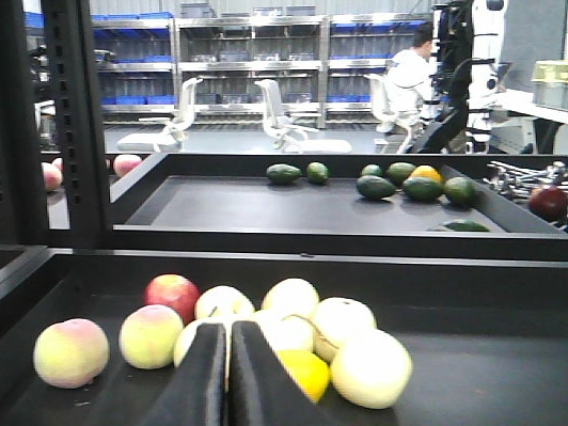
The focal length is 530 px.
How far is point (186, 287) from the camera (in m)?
0.708
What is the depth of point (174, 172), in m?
1.565
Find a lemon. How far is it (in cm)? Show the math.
Location: (310, 373)
Endpoints: (292, 350), (325, 390)
Apparent size = √((325 − 292)² + (390 − 350)²) = 52 px
Actual size ≈ 5.1 cm
Distance = focal length × actual size ÷ apparent size = 530 × 5.1 ÷ 52 = 52.0 cm
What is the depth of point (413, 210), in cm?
121.6
